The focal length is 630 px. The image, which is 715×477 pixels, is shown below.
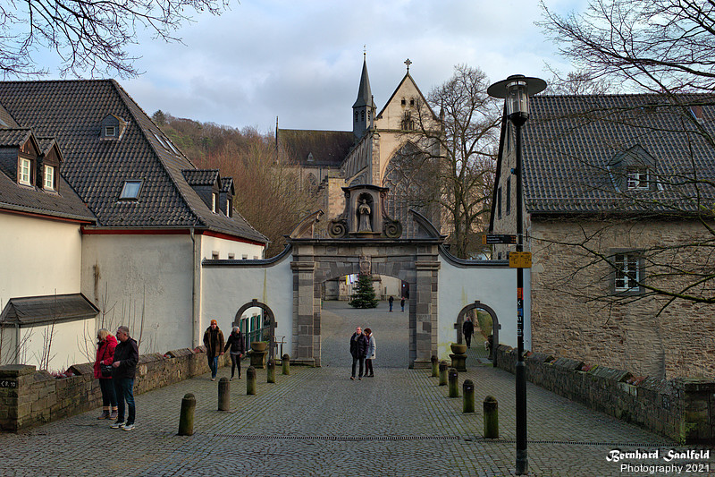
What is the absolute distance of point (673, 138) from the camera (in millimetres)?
22531

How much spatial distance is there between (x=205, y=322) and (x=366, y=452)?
1373cm

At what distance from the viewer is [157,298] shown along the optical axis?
20.9 meters

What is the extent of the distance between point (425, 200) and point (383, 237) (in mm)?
11500

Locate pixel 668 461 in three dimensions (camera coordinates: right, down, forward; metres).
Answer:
(3.75, 2.68, 7.61)

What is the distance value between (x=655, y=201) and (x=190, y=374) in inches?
460

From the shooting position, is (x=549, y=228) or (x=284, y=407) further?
(x=549, y=228)

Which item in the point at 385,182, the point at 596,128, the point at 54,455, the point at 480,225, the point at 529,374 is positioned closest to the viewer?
the point at 54,455

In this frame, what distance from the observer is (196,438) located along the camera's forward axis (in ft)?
29.3

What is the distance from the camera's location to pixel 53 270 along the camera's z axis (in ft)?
63.1

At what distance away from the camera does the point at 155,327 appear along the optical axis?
2080cm

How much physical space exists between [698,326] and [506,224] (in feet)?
26.0

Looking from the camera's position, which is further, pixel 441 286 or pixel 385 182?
pixel 385 182

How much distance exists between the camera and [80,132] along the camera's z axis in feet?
77.0

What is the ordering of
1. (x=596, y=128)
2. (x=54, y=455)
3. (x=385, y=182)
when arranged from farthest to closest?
1. (x=385, y=182)
2. (x=596, y=128)
3. (x=54, y=455)

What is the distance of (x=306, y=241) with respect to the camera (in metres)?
20.9

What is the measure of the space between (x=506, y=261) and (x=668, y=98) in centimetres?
1137

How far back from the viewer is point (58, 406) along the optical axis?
964cm

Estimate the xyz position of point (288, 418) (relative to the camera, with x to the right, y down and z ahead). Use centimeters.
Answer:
(-120, 310, 1092)

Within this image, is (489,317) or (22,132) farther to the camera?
(489,317)

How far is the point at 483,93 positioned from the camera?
3123cm

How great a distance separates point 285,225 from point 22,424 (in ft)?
99.1

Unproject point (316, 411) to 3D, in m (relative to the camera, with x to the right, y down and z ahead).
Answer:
(-0.76, 3.21, 11.78)
